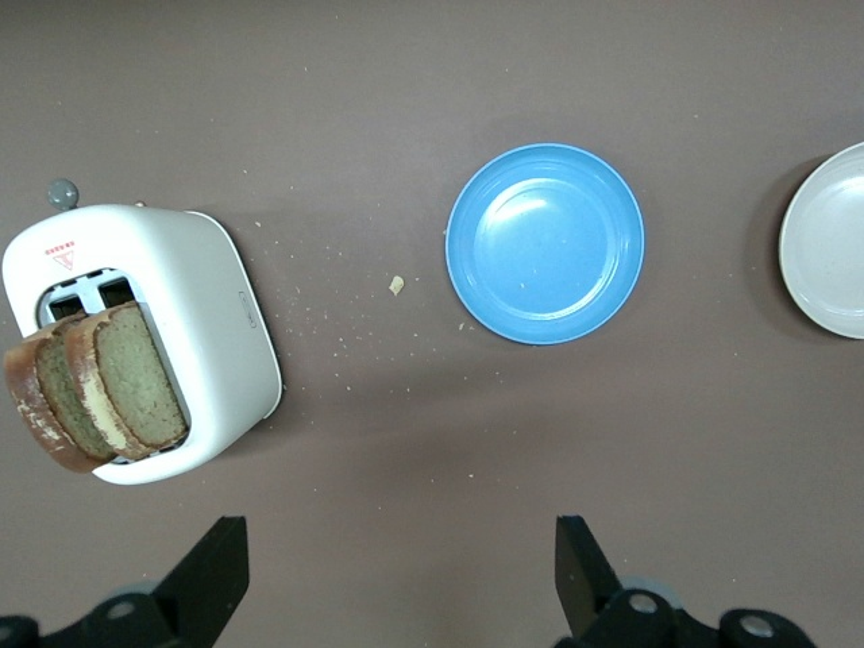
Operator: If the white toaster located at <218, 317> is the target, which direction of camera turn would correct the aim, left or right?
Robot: Left.
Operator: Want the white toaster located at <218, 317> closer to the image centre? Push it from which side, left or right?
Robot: Left.
